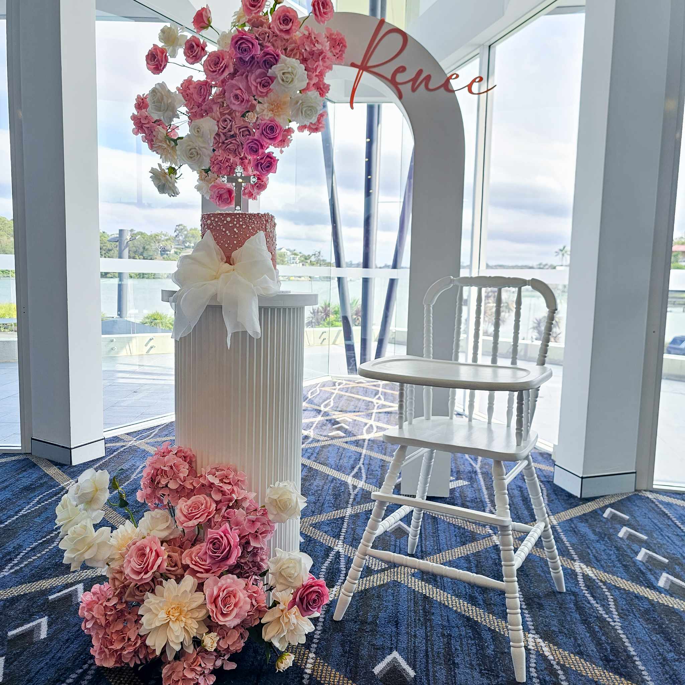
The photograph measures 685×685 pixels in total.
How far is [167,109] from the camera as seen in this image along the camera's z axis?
1332 mm

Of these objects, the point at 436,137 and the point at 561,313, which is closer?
the point at 436,137

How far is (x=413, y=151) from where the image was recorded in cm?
219

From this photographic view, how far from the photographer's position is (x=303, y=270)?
462cm

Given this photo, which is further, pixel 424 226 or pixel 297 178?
pixel 297 178

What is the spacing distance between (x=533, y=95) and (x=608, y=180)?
1346mm

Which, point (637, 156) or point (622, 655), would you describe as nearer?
point (622, 655)

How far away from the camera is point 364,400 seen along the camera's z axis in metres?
4.24

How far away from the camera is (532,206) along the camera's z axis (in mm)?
3359

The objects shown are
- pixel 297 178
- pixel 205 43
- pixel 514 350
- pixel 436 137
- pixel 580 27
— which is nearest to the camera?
pixel 205 43

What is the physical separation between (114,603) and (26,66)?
2514mm

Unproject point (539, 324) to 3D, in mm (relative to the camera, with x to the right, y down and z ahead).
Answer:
(1319, -117, 3383)

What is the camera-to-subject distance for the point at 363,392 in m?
4.53

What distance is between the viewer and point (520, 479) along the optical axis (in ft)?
8.55

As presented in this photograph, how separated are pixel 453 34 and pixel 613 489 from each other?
10.1ft

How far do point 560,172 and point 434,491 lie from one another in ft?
7.07

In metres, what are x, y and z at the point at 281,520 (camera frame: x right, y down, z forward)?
(-0.16, 0.47, 1.34)

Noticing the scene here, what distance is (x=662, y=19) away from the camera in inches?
87.9

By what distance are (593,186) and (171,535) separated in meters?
2.24

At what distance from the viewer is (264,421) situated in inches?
55.5

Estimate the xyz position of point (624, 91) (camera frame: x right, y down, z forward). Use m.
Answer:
(1.24, -1.11, 2.23)

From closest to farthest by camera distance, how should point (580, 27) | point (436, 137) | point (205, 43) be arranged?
point (205, 43)
point (436, 137)
point (580, 27)

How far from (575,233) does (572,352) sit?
0.57 metres
